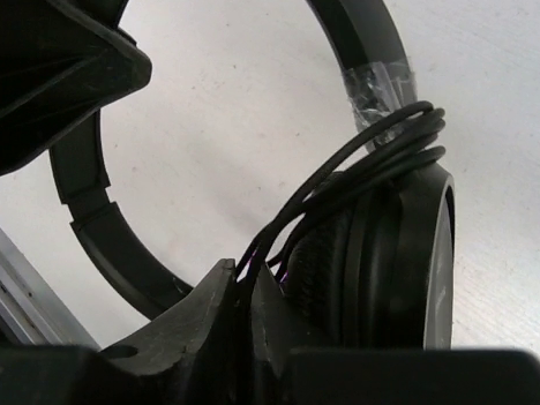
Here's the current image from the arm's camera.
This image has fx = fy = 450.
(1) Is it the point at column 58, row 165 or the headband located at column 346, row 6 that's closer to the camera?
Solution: the headband located at column 346, row 6
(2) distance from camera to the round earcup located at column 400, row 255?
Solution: 0.11 metres
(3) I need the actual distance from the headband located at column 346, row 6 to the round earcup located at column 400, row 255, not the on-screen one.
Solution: 0.06 metres
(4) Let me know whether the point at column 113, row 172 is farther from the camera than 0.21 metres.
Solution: yes
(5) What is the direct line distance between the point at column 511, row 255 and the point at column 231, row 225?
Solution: 0.21 metres
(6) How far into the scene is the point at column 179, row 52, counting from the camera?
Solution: 0.44 metres
